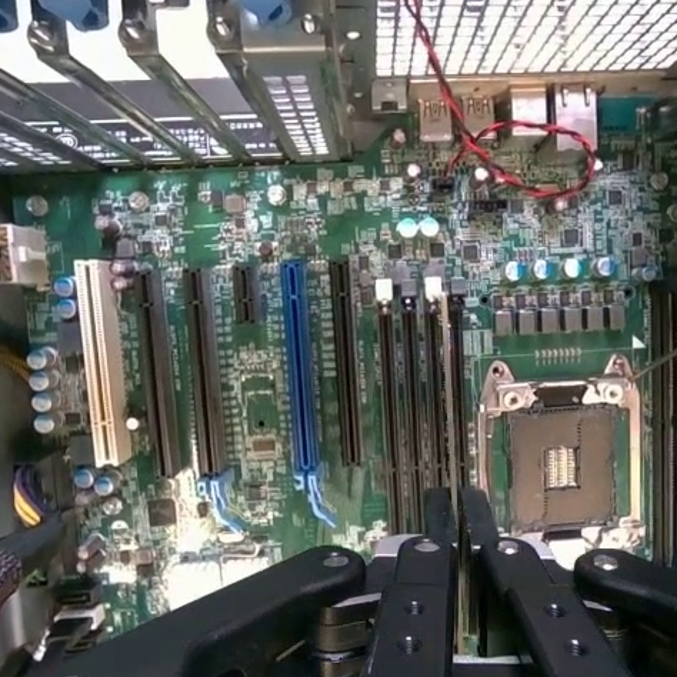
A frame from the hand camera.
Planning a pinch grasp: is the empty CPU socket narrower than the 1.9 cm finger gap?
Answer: no
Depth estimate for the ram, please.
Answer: roughly 25.5 cm
